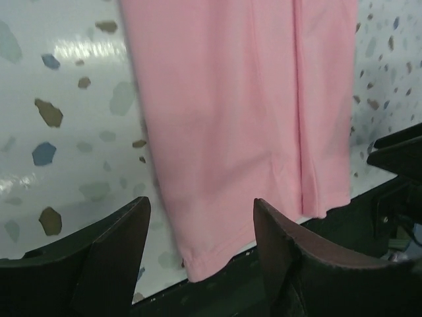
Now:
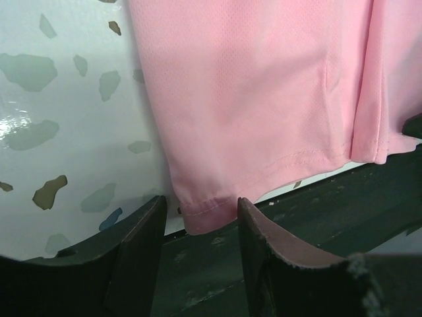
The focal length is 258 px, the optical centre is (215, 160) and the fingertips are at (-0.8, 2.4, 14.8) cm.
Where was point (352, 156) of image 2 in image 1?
[304, 212]
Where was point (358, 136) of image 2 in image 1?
[305, 198]
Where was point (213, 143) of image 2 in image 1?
[203, 218]
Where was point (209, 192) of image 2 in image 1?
[202, 249]
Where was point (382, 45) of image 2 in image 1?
[309, 140]
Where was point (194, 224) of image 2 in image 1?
[194, 273]
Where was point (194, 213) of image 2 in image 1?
[193, 265]
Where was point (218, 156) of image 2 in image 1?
[207, 225]
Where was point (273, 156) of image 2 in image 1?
[244, 220]
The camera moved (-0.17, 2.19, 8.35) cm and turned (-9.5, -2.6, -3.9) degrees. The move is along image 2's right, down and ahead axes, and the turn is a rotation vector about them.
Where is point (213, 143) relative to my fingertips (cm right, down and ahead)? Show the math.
In image 1: (203, 218)
Lens distortion: small
Without the rotation = (203, 218) rotated by (9.5, 2.6, 3.9) degrees = (212, 174)
Disparity in y = 174 − 143 = 31 px
Pixels from centre = 174 − 160 = 14 px
Depth = (focal length × move down − pixels from centre × move ahead) ÷ disparity = (258 × 2.19 − 14 × 8.35) ÷ 31 = (565.02 − 116.9) ÷ 31 = 448.12 ÷ 31 = 14.5 cm
Right of the camera = (x − centre x) × depth ÷ focal length = (213 − 215) × 14.5 ÷ 258 = -0.1 cm
Down from the camera = (y − centre y) × depth ÷ focal length = (143 − 160) × 14.5 ÷ 258 = -1.0 cm
From the fingertips = (right, down, depth) − fingertips = (-0.1, -1.0, 14.5) − (-0.8, 2.4, 14.8) = (0.7, -3.4, -0.3) cm
Would the fingertips close on that exact spot? no
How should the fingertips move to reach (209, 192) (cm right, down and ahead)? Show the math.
In image 1: (202, 249)
Lens distortion: small, but the shift is too small to rely on once the turn is undone
Depth ≈ 14.4 cm
Right of the camera = (x − centre x) × depth ÷ focal length = (209 − 215) × 14.4 ÷ 258 = -0.3 cm
Down from the camera = (y − centre y) × depth ÷ focal length = (192 − 160) × 14.4 ÷ 258 = 1.8 cm
From the fingertips = (right, down, depth) − fingertips = (-0.3, 1.8, 14.4) − (-0.8, 2.4, 14.8) = (0.5, -0.6, -0.4) cm
Would the fingertips close on that exact spot? yes
